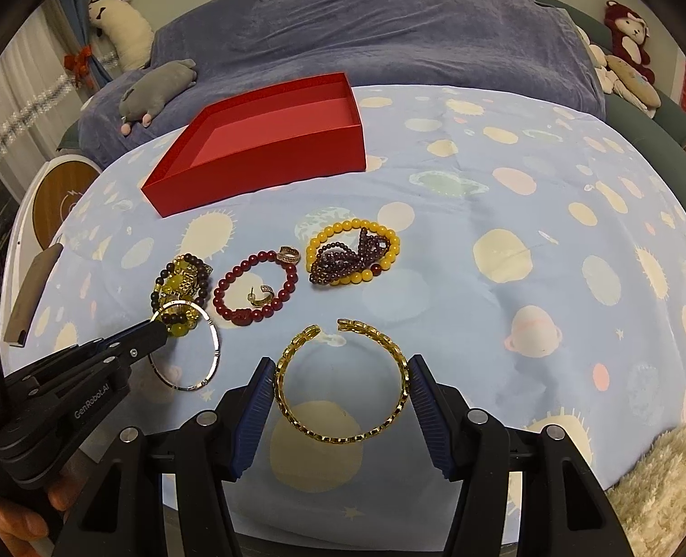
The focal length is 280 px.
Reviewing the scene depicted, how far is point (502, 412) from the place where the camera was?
0.402 ft

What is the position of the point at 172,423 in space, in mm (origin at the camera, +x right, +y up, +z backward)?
(-114, -95, -144)

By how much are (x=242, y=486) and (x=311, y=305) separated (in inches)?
4.85

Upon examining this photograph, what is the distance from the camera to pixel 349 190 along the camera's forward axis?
243 mm

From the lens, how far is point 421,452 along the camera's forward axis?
4.76 inches

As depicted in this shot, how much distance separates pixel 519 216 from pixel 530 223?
0.48 inches

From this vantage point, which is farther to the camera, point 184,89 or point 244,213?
point 184,89

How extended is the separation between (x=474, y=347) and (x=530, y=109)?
462 mm

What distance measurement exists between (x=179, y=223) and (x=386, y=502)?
0.999ft

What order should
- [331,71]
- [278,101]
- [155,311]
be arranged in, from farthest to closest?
[331,71] > [278,101] > [155,311]

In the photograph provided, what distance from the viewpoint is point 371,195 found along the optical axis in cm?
23.5

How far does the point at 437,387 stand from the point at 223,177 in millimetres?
258

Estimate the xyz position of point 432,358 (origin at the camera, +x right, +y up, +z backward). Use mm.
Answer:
(51, -45, -150)

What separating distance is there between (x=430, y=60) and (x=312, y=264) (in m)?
0.93

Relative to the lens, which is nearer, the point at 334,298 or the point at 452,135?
the point at 334,298

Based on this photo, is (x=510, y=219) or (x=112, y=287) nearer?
(x=510, y=219)

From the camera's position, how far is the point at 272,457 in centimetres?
12.9

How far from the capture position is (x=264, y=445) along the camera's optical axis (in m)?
0.13

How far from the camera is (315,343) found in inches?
6.53

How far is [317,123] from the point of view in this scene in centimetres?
34.1

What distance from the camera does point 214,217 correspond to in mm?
253

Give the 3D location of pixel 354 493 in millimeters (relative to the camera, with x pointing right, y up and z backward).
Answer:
(6, -110, -113)

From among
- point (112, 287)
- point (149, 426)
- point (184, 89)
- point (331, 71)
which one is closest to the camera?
point (149, 426)
